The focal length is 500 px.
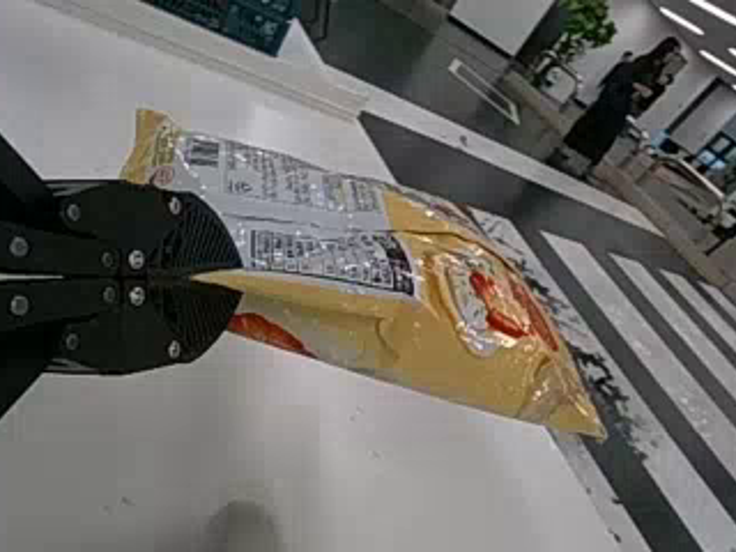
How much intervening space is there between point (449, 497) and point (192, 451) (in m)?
0.186

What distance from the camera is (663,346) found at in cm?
309.4

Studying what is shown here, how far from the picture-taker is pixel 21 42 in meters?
0.492

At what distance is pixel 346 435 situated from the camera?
0.355 m

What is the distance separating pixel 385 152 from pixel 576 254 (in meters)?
1.585

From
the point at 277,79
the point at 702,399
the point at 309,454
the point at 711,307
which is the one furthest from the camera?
the point at 711,307

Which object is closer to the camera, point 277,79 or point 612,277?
point 277,79

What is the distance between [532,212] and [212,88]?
10.845 ft

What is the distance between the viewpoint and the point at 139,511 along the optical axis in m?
0.255

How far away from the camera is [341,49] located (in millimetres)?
3977

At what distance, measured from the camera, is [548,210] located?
3877 millimetres

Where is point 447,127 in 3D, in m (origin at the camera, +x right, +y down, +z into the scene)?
(0.647, -1.205, 4.020)

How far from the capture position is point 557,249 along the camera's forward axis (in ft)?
10.877

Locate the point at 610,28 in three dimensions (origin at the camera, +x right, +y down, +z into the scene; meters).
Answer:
(3.751, -3.827, 7.476)

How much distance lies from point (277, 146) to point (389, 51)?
15.479 ft

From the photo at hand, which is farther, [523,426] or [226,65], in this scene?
[226,65]

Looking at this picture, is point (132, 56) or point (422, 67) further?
point (422, 67)

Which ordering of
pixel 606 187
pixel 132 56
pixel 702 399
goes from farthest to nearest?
pixel 606 187, pixel 702 399, pixel 132 56

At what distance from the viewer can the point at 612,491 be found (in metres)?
1.748

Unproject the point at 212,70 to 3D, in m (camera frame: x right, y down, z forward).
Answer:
(-0.206, -0.274, 0.671)

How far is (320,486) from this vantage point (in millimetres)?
316

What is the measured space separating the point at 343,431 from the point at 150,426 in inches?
5.06

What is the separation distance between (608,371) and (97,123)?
2.496 meters
